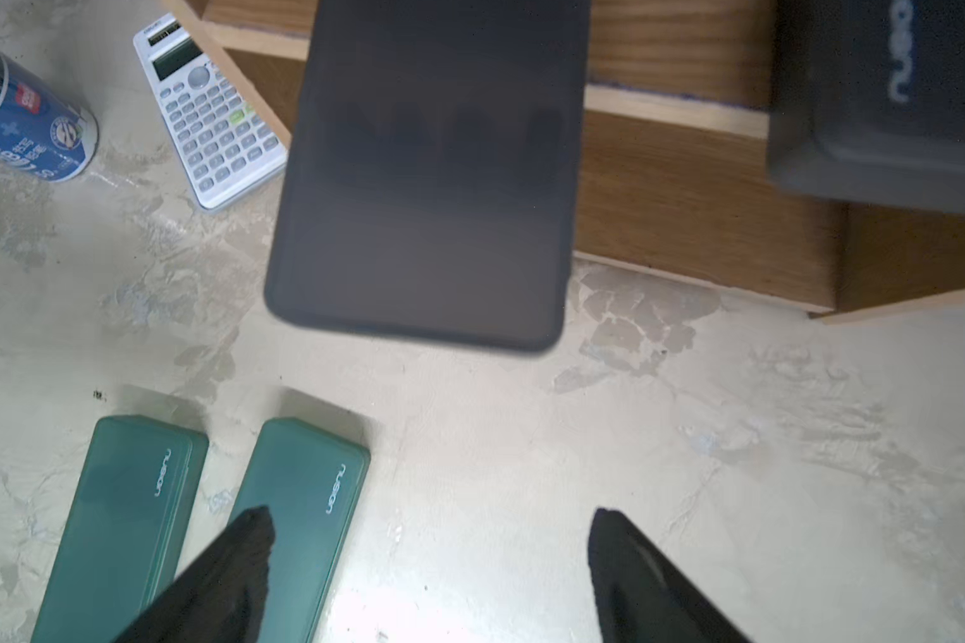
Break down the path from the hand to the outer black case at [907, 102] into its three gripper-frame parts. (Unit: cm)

9.7 centimeters right, 8.2 centimeters up, 3.2 centimeters forward

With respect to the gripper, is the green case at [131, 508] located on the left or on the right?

left

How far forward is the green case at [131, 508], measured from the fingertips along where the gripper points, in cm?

12.4 centimeters

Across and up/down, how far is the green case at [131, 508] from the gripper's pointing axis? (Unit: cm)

19.4 centimeters left, 14.8 centimeters down

